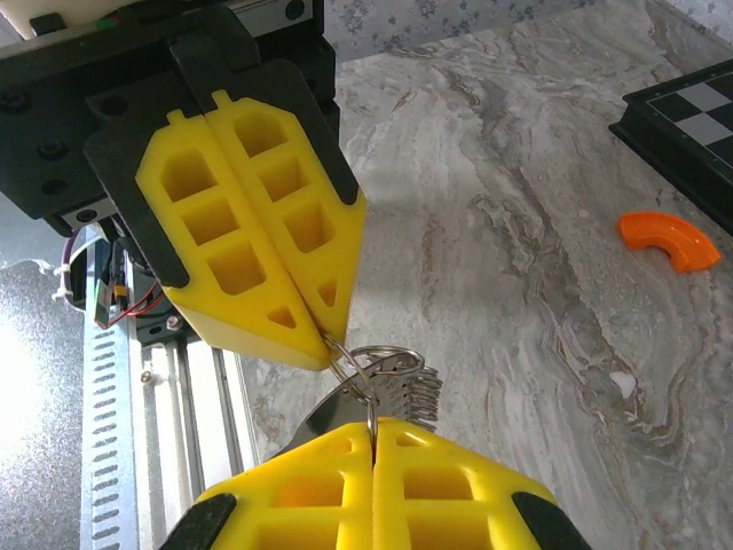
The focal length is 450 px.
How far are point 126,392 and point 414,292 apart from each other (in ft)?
0.855

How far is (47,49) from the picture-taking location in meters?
0.103

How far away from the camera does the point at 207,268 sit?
9.8 centimetres

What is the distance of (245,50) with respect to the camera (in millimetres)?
109

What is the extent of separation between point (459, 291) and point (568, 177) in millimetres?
196

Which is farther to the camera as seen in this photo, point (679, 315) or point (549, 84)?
point (549, 84)

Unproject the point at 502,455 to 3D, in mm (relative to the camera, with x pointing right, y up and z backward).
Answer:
(100, -134, -330)

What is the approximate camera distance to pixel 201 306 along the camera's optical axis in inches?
3.80

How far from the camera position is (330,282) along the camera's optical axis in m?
0.106

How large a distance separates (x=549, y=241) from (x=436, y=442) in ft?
1.307

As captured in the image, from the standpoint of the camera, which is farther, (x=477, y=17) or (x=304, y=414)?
(x=477, y=17)

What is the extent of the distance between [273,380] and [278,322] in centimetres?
28.3

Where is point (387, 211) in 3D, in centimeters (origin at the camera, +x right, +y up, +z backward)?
(2.0, 6.7, -46.8)

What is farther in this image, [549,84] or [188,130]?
[549,84]

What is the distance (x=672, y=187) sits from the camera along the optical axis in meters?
0.470

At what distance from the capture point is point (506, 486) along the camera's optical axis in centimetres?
6.5

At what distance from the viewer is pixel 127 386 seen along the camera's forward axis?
1.225 ft
